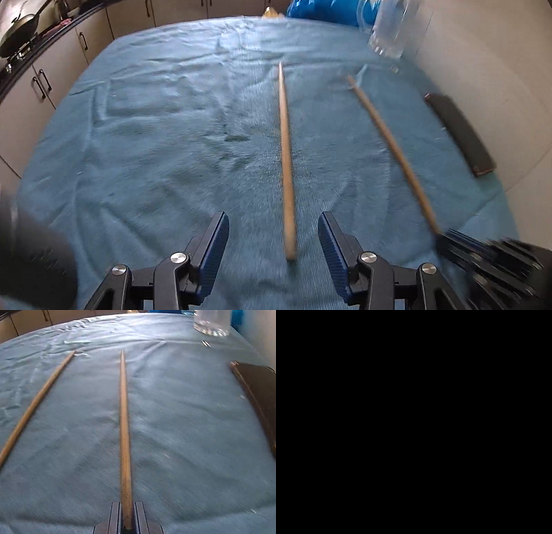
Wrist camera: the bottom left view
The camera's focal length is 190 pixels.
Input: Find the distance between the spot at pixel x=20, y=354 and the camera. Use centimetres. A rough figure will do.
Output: Approx. 35cm.
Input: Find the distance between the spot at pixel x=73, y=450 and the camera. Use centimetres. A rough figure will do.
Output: Approx. 16cm.
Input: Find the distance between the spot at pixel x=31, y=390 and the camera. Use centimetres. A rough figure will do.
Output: Approx. 23cm.
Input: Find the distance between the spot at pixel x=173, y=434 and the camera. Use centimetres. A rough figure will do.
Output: Approx. 17cm.
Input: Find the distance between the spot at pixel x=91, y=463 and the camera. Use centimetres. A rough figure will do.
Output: Approx. 15cm.
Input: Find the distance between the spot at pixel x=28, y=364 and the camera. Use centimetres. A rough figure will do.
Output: Approx. 30cm.
